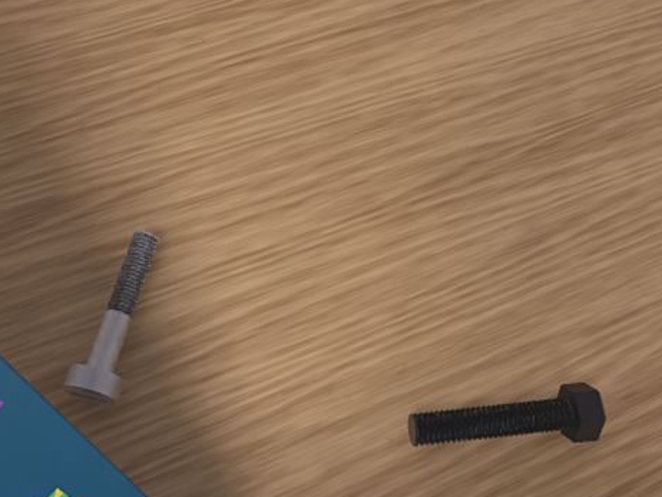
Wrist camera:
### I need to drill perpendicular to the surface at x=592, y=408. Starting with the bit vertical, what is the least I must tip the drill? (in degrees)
0°

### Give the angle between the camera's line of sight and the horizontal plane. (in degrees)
65°

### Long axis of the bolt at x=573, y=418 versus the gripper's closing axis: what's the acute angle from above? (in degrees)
7°

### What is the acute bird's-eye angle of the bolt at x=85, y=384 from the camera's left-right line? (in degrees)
77°

